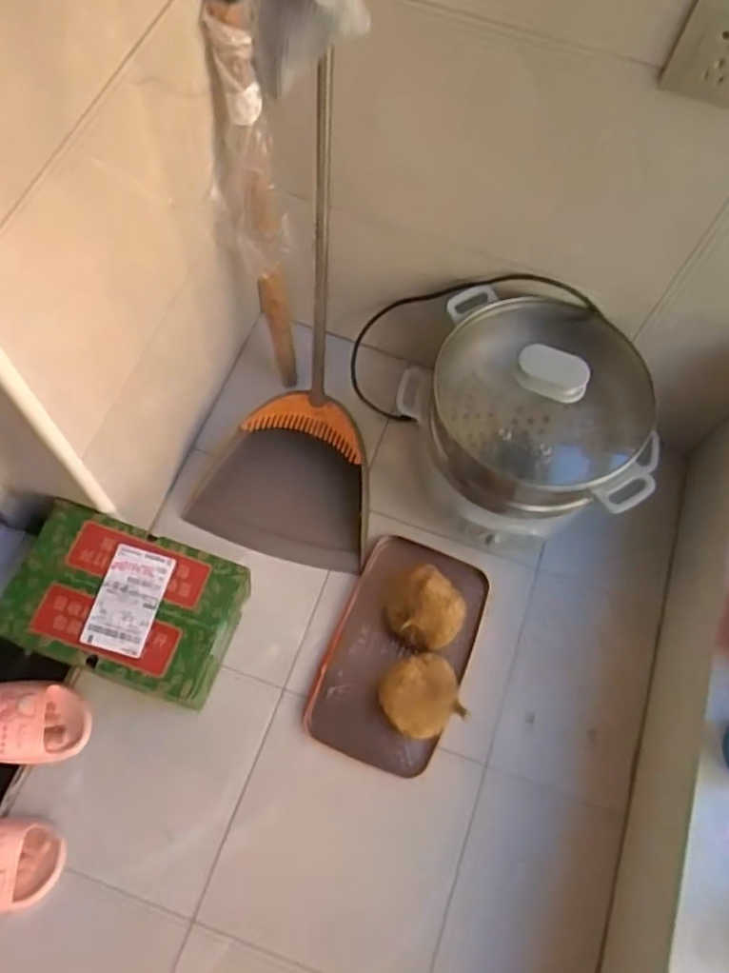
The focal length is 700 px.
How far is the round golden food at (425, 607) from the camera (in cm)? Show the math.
Endpoints: (425, 563), (425, 652)
True size: about 12.6 cm
Size in the image = 652 - 563 = 89 px
Distance = focal length * true size / size in the image = 700 * 12.6 / 89 = 99.1 cm
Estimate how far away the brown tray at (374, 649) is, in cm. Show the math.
Endpoints: (439, 551), (356, 759)
True size: about 32.0 cm
Size in the image = sqrt((439 - 356)^2 + (759 - 551)^2) = 224 px
Distance = focal length * true size / size in the image = 700 * 32.0 / 224 = 100.0 cm
